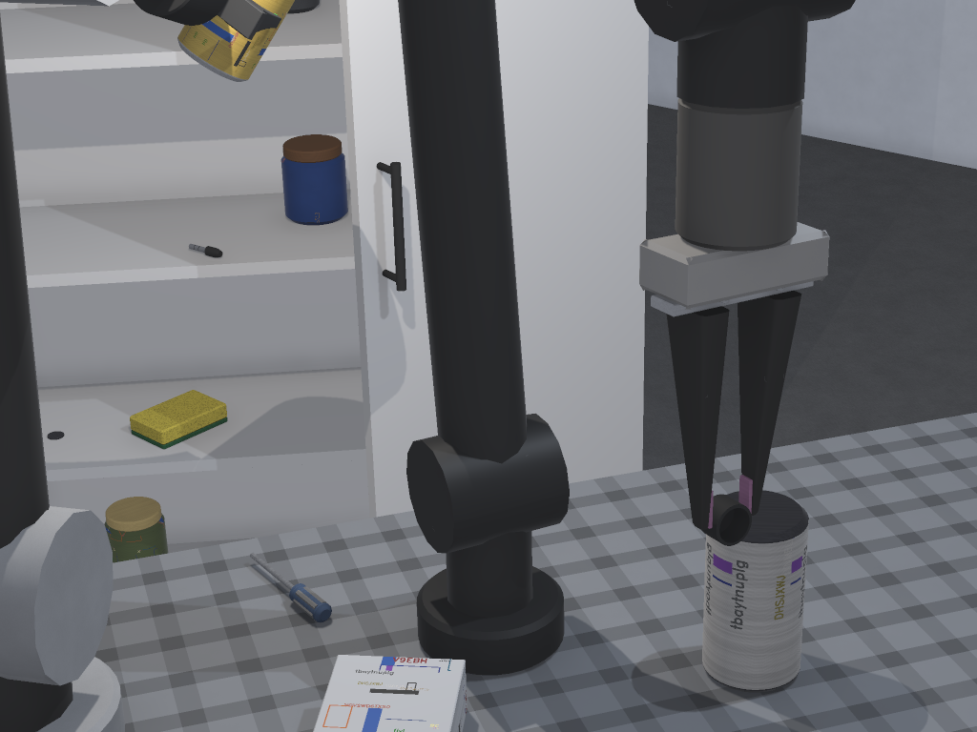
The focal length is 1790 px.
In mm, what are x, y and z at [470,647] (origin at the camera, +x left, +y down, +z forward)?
(12, 190, 1202)

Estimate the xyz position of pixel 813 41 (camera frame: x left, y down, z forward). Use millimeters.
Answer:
(-760, -760, 4177)

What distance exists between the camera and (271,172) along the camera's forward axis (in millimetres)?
2346

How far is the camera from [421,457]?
1.188m

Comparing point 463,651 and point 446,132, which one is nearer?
point 446,132

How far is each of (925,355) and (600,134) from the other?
1265mm

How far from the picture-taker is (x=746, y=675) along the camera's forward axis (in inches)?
46.42

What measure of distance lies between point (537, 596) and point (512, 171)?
84.1 centimetres

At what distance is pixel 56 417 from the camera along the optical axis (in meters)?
2.352

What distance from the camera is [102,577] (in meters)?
1.127

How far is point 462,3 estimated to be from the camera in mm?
1076

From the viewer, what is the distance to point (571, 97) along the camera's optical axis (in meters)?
2.009

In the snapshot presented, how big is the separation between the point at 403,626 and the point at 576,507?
0.696ft

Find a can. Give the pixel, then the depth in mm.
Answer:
(757, 599), 1153 mm

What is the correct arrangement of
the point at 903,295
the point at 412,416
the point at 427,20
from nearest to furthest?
the point at 427,20 → the point at 412,416 → the point at 903,295

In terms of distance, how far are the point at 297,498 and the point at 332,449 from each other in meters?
0.320

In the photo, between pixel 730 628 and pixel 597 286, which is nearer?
pixel 730 628

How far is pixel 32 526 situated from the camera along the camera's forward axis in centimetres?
106.6
